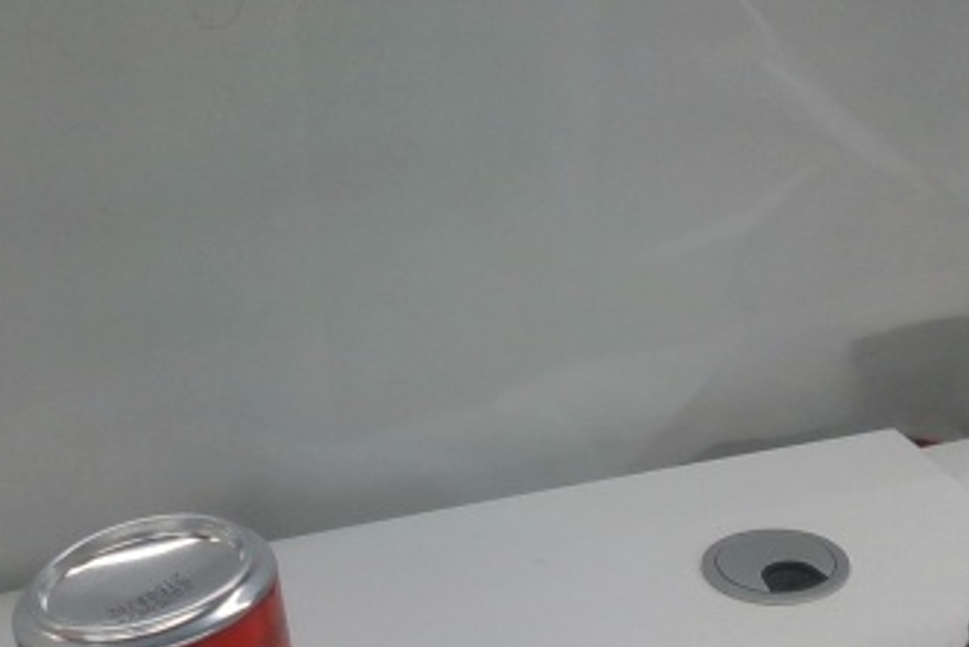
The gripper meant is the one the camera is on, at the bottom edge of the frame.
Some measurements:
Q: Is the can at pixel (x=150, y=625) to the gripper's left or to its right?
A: left
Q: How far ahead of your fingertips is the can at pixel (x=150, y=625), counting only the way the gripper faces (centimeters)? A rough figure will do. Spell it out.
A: twelve centimetres
